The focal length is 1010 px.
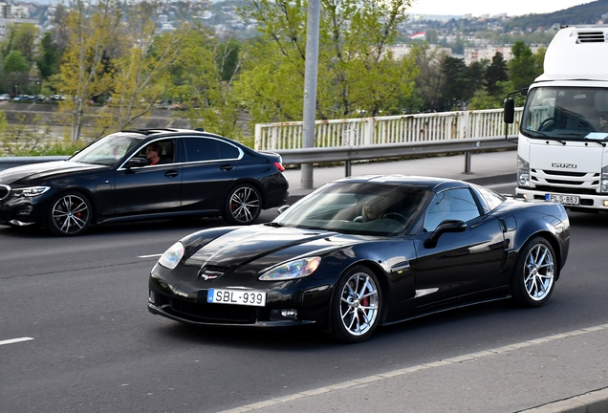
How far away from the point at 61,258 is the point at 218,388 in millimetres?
5942

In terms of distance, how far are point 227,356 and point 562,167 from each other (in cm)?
980

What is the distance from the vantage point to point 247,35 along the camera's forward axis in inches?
2354

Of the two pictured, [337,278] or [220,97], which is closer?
[337,278]

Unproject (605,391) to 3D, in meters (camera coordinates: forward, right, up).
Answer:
(5.82, 1.73, -1.06)

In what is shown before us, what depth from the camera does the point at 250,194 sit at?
15.4 m

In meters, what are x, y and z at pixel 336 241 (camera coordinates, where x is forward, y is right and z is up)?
(7.81, 0.25, -0.27)

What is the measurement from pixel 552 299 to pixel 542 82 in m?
7.28

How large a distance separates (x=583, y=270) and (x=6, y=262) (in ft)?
21.5

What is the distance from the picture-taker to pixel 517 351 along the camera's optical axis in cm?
689

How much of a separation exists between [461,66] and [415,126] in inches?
1964

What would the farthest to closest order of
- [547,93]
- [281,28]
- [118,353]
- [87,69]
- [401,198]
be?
[87,69]
[281,28]
[547,93]
[401,198]
[118,353]

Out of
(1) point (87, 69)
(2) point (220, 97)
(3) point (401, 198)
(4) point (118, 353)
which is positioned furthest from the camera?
(2) point (220, 97)

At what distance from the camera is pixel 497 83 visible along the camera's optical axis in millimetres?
74875

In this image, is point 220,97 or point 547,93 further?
point 220,97

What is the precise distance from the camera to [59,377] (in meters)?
6.46

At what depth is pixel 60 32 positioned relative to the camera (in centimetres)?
5569

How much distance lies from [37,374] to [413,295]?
9.92 ft

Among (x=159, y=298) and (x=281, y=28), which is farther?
(x=281, y=28)

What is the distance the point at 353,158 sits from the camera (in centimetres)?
2039

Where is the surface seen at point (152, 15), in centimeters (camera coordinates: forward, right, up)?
(5084, -760, 957)

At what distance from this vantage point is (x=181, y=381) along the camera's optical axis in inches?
252

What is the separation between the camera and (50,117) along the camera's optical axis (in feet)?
165
